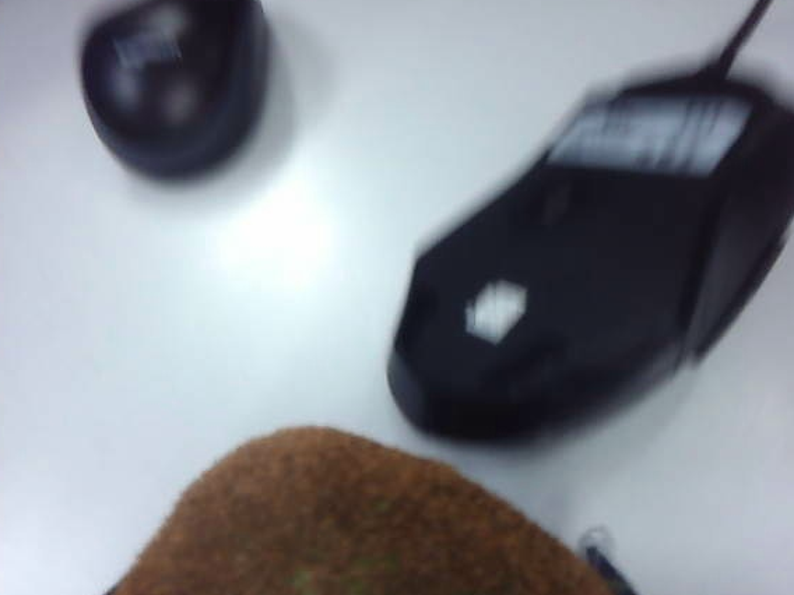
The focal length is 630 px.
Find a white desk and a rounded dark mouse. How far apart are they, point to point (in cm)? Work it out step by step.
White desk: at (333, 246), depth ≈ 18.6 cm
Rounded dark mouse: at (175, 77), depth ≈ 19.8 cm
Difference in the image plane ≈ 7.4 cm
Depth difference = 19.8 − 18.6 = 1.2 cm
Total distance = √(difference in the image plane² + depth difference²) = √(7.4² + 1.2²) = 7.5 cm
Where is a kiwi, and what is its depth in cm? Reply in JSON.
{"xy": [361, 552], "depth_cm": 7.5}
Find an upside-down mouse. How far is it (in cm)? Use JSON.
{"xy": [597, 278], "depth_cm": 11.5}
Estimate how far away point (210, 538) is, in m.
0.076
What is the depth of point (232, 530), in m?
0.077
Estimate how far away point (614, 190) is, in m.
0.130
